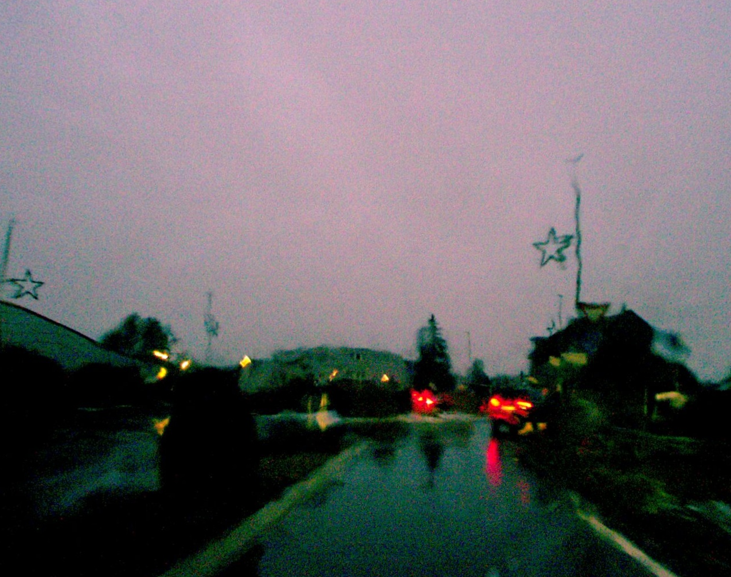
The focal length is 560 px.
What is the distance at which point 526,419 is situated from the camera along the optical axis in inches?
779

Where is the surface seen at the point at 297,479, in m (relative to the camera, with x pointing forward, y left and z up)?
(8.55, 1.05, -2.96)

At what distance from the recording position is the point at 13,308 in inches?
1527

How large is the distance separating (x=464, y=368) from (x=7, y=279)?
4651 cm

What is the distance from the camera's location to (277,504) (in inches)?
264

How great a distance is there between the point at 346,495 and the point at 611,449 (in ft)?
21.3

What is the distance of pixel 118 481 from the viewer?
6.30 m

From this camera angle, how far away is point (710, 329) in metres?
27.1

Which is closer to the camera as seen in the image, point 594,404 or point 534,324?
point 534,324

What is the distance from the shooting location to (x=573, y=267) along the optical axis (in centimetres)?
1448

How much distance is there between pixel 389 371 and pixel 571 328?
6185 centimetres

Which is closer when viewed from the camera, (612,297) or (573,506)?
(573,506)

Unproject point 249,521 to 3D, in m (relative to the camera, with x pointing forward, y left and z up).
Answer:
(5.83, 1.24, -2.46)

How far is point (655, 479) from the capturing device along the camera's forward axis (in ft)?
25.4

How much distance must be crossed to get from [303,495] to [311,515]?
3.15ft

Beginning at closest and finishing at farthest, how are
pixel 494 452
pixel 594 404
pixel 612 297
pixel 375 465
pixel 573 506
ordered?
1. pixel 573 506
2. pixel 612 297
3. pixel 494 452
4. pixel 375 465
5. pixel 594 404

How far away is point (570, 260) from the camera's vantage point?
14.5 m

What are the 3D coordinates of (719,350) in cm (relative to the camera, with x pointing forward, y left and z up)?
(2674, -1832, -299)

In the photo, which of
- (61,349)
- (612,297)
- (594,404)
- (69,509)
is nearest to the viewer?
(69,509)

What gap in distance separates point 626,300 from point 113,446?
3478 cm

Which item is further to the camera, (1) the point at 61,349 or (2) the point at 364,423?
(1) the point at 61,349

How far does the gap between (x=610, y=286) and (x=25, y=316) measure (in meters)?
37.8

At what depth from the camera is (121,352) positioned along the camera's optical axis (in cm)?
5294
